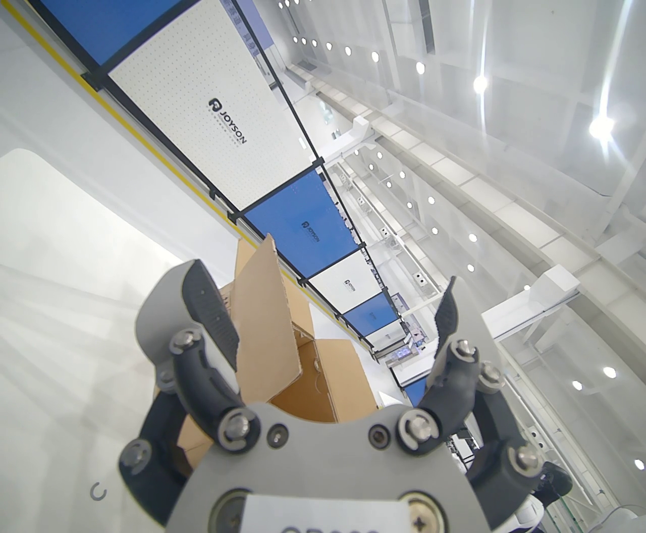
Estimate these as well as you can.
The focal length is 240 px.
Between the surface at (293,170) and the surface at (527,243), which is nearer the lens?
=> The surface at (293,170)
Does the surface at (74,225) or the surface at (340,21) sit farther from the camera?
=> The surface at (340,21)
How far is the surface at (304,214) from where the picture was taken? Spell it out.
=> Two hundred ninety-four centimetres
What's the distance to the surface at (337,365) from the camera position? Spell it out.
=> Sixty-three centimetres
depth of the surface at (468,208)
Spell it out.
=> Eight hundred twenty-nine centimetres
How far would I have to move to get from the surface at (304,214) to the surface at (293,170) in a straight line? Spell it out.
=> Fifty-eight centimetres
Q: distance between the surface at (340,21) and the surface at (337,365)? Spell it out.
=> One thousand two hundred sixty-seven centimetres
